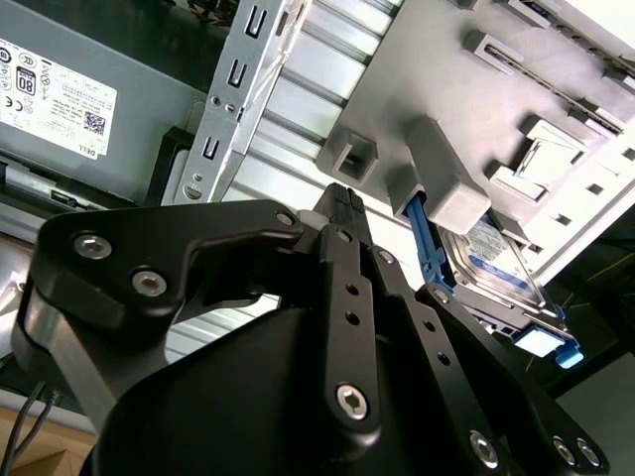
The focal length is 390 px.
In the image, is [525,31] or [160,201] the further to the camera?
[525,31]

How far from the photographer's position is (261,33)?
158 millimetres

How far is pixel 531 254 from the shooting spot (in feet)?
1.372

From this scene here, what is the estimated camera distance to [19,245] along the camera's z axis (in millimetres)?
434

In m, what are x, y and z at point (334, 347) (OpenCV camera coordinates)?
(0.003, 0.021, 0.074)

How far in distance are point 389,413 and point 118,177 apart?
0.197 metres

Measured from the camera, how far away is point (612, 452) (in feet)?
4.895

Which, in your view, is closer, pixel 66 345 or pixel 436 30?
pixel 66 345

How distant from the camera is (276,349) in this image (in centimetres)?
7.8

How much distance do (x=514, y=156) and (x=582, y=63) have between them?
8.5 cm

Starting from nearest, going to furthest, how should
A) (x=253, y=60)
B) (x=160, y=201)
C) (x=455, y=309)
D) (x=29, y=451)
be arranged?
(x=455, y=309), (x=253, y=60), (x=160, y=201), (x=29, y=451)

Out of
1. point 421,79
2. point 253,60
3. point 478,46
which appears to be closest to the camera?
point 253,60

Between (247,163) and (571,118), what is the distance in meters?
0.288

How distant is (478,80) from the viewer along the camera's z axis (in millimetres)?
320

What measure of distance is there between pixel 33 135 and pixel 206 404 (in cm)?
20.9

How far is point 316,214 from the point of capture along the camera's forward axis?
14.4 centimetres

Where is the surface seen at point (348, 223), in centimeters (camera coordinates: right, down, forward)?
(1.2, -0.5, 14.2)

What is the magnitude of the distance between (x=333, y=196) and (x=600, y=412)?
77.60 inches

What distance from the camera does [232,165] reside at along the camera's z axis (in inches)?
13.21

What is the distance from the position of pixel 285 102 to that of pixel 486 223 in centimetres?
21.0

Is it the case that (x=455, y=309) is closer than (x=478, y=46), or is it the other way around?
(x=455, y=309)

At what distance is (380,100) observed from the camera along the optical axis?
0.334 m

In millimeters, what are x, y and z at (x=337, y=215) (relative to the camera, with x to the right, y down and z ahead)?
(8, -8, 144)
